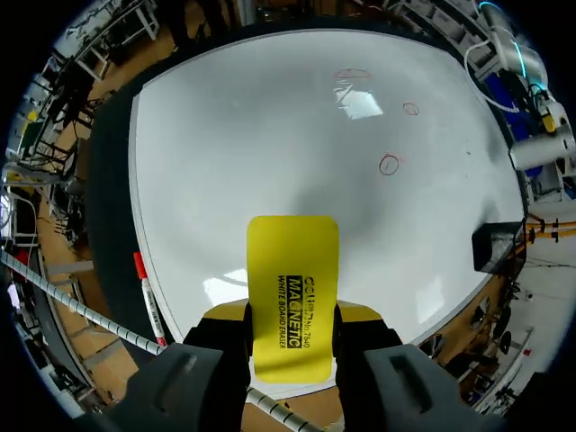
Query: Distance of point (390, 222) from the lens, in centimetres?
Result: About 21.0 cm.
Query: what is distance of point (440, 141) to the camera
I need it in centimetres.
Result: Its depth is about 22.2 cm.
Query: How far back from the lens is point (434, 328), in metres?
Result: It's 0.204 m away.
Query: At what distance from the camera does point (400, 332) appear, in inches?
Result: Around 8.0 in.
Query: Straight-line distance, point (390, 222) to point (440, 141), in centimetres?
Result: It's about 18.2 cm.
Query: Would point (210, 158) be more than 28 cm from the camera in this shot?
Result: No
